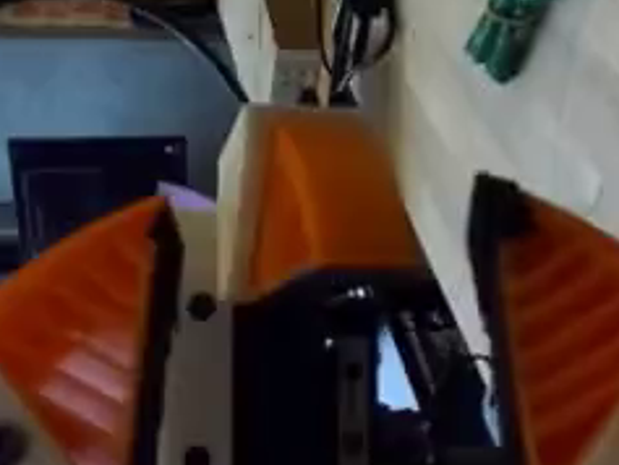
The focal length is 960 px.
Question: Estimate the distance from the camera to the spot at (66, 35).
[A] 3.64 metres
[B] 7.82 metres
Answer: [A] 3.64 metres

Question: Along the viewing direction, how far away is the spot at (137, 40)?
[A] 3.70 metres
[B] 5.35 metres
Answer: [A] 3.70 metres

Question: How far back from the lens is the spot at (513, 356)?
[A] 0.08 metres
[B] 0.15 metres
Answer: [B] 0.15 metres

Question: What's the z-distance of the spot at (434, 11) from the camera?
[A] 0.44 metres
[B] 0.66 metres
[C] 0.30 metres
[D] 0.99 metres
Answer: [B] 0.66 metres

Question: Guess how far the spot at (50, 126) is from the lens.
[A] 2.34 metres
[B] 5.93 metres
[C] 1.47 metres
[D] 3.73 metres
Answer: [D] 3.73 metres

